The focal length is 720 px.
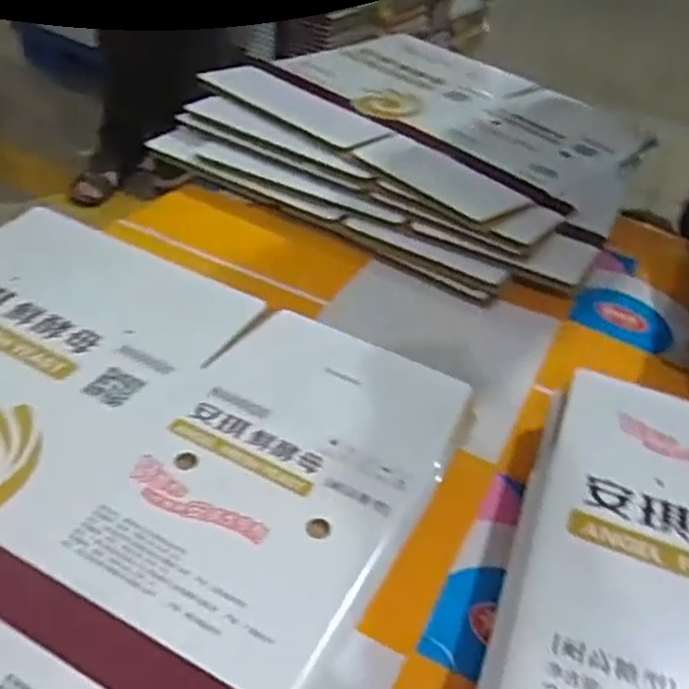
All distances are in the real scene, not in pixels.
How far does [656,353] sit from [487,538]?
17.23 inches

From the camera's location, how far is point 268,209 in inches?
42.84

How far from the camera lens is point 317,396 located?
2.332ft

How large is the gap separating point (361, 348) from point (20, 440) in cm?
34.2

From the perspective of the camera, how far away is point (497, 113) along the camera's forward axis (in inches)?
50.12

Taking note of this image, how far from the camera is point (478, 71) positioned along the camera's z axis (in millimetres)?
1422

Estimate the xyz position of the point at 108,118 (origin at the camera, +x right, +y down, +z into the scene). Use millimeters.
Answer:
(-639, -611, 1950)

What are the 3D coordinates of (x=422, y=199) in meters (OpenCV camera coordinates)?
(0.110, -0.204, 1.013)

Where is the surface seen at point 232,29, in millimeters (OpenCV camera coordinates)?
(-301, -847, 1939)

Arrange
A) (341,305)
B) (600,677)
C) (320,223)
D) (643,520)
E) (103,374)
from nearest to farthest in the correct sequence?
1. (600,677)
2. (643,520)
3. (103,374)
4. (341,305)
5. (320,223)

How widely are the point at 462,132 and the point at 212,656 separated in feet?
3.155

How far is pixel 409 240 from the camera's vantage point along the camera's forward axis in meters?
1.015

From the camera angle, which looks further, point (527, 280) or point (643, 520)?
point (527, 280)

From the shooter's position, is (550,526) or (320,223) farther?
(320,223)

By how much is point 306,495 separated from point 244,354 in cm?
19.2

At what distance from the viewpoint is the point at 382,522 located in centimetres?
60.3

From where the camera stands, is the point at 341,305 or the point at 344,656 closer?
the point at 344,656

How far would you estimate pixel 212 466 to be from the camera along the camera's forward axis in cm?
62.7

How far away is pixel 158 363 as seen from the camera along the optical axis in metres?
0.729

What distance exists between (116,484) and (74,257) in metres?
0.358

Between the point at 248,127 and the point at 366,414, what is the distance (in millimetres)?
634

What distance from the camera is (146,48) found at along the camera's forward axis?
72.75 inches

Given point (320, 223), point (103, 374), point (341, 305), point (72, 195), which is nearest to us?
point (103, 374)
